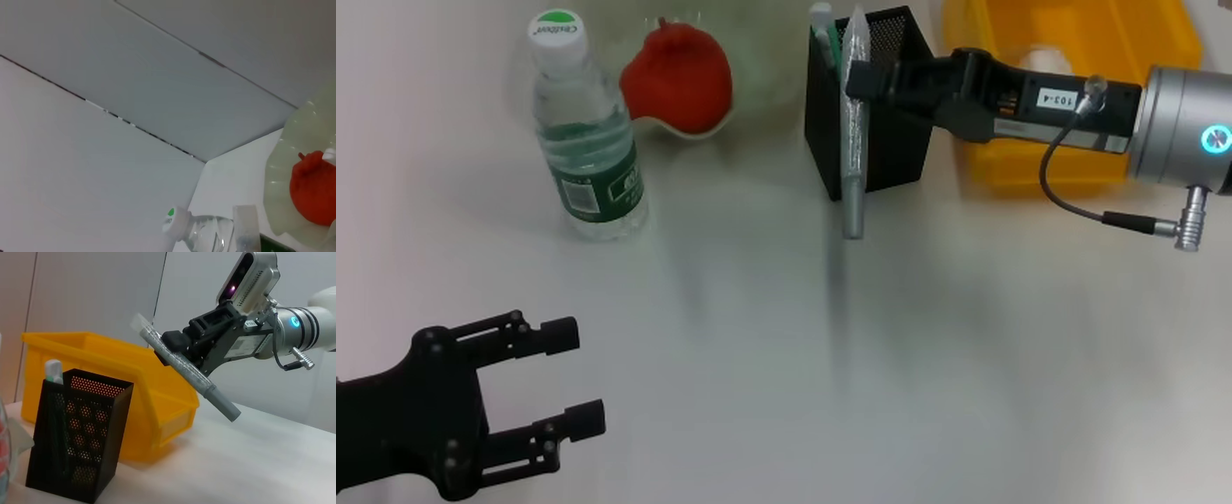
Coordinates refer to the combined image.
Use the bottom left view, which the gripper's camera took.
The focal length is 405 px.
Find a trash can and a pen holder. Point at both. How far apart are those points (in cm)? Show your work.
Trash can: at (148, 393), depth ≈ 48.5 cm
Pen holder: at (81, 439), depth ≈ 39.6 cm
Offset in the image plane ≈ 6.4 cm
Depth offset = 48.5 − 39.6 = 8.9 cm
Distance = √(offset in the image plane² + depth offset²) = √(6.4² + 8.9²) = 11.0 cm
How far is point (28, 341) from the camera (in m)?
0.538
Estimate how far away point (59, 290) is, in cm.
66.6
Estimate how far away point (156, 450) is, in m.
0.565
